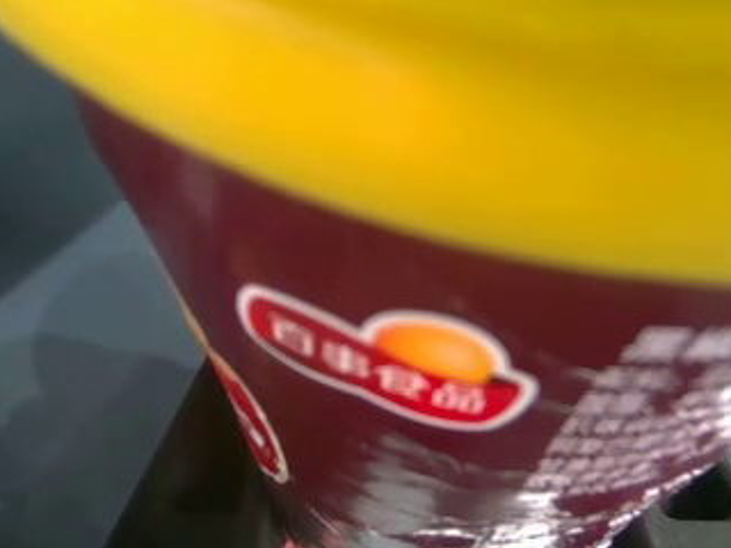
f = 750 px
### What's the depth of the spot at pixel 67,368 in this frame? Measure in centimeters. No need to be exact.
About 25 cm.

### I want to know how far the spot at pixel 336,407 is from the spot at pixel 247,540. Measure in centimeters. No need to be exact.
About 3 cm.

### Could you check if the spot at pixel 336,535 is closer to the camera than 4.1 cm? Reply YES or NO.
NO.

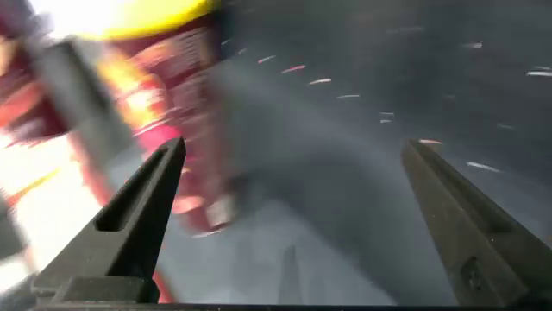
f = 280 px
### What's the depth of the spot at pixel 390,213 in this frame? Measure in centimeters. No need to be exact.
About 31 cm.

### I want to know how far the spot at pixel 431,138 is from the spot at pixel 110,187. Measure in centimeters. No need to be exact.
About 37 cm.

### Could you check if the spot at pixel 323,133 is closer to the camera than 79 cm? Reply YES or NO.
YES.

